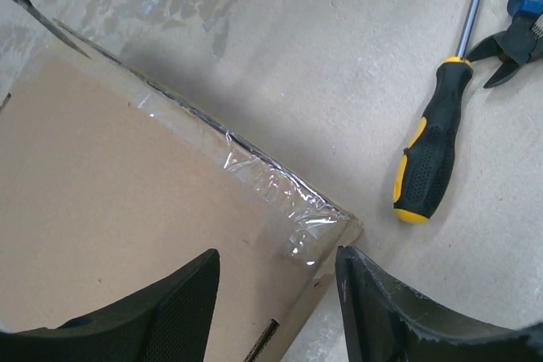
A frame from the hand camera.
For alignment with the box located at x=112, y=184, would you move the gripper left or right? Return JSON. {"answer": "left"}
